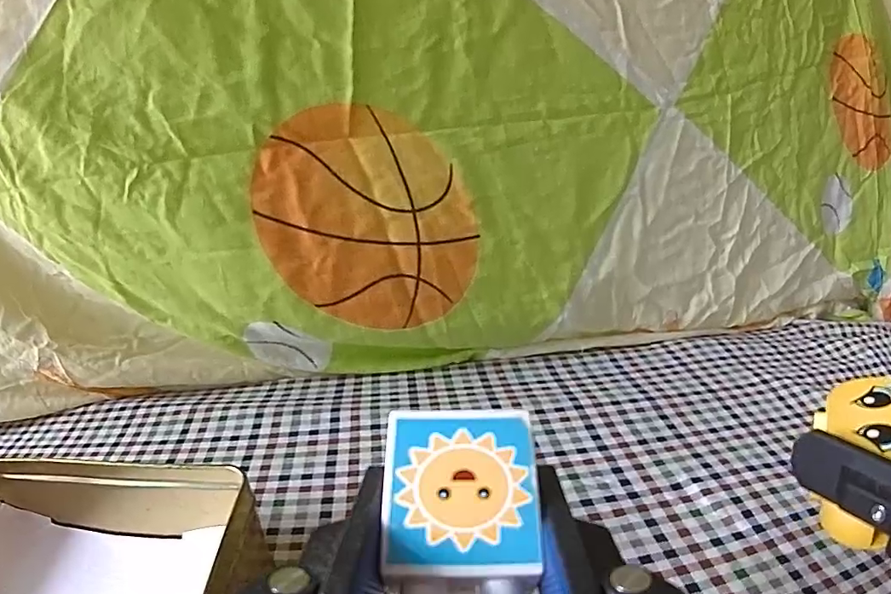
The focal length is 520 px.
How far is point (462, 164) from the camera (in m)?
0.338
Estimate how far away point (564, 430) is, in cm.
32.9
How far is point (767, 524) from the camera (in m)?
0.229
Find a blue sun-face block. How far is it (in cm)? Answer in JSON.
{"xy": [462, 496], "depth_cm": 10.0}
